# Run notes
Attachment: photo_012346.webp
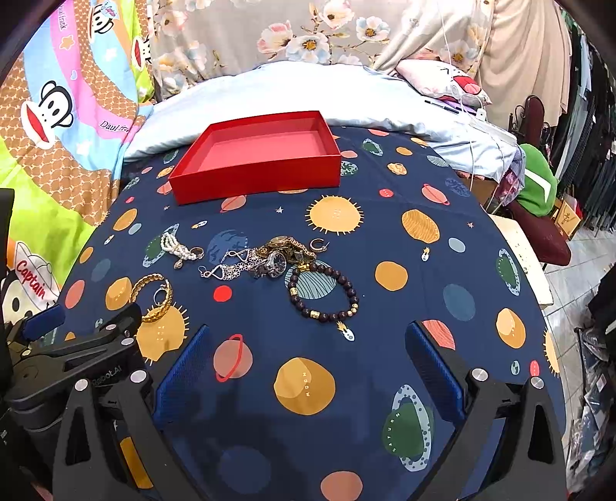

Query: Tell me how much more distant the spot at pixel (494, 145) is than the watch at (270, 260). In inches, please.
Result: 10.4 in
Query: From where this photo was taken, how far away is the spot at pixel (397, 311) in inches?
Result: 8.1 in
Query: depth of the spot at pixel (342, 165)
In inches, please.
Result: 14.5 in
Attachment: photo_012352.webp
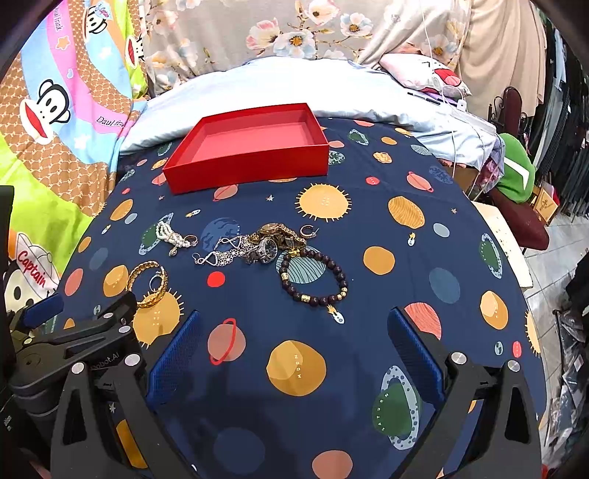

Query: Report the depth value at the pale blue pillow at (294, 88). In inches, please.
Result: 23.6 in
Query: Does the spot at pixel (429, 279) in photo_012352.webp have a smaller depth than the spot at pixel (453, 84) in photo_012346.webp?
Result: yes
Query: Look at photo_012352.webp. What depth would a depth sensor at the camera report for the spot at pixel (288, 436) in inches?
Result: 5.1 in
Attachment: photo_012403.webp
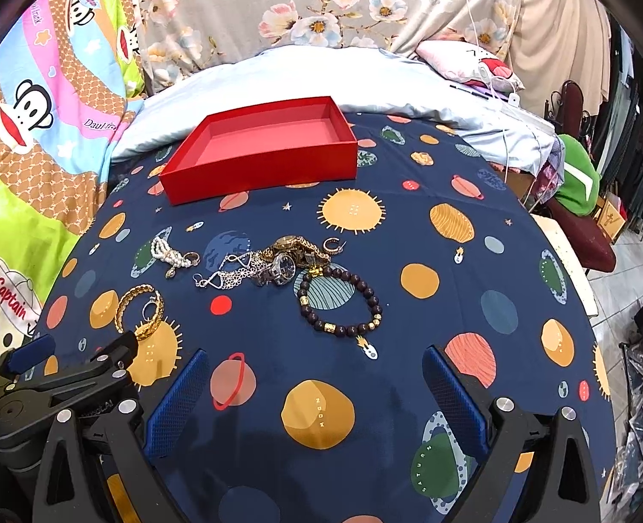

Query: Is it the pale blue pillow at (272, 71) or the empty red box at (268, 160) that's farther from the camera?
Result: the pale blue pillow
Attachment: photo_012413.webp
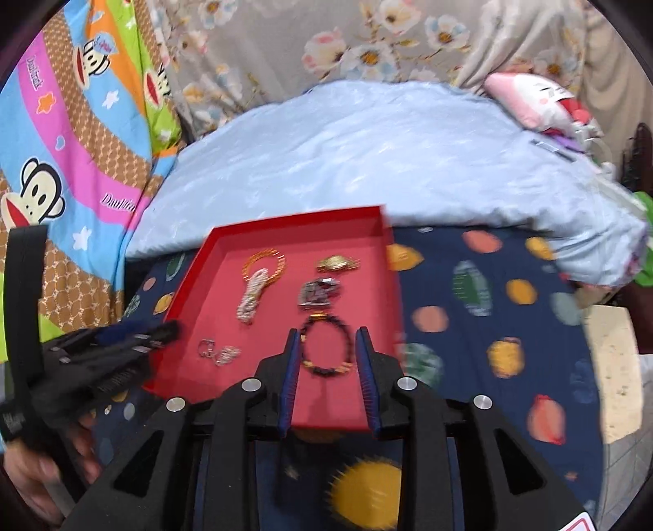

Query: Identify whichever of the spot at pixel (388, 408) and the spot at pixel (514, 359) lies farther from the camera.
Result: the spot at pixel (514, 359)
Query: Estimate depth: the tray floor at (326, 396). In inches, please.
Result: 8.1 in
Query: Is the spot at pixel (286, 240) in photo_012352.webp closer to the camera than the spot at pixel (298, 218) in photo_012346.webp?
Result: yes
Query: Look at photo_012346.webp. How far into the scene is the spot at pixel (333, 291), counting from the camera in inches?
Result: 8.7 in
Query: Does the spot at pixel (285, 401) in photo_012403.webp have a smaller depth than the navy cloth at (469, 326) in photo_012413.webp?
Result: yes
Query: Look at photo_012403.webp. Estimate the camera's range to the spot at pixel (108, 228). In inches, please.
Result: 11.7 in
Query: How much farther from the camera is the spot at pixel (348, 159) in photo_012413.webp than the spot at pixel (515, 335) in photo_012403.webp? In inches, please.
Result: 10.1 in
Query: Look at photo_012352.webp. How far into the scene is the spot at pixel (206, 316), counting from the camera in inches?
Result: 7.7 in
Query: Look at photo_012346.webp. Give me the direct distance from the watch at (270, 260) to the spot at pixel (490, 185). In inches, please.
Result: 27.3 in
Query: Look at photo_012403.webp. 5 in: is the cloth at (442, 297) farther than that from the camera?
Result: yes
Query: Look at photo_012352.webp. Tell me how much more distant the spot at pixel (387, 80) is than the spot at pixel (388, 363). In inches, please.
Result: 25.0 in
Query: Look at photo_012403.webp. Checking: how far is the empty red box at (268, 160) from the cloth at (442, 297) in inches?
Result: 8.9 in
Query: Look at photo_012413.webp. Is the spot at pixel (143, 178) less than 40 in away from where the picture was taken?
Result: yes
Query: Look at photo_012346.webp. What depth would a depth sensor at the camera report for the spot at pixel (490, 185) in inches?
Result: 21.1 in
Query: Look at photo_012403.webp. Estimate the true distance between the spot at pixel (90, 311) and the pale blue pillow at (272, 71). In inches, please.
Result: 37.0 in
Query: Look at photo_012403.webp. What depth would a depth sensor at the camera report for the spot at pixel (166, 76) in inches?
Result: 34.6 in
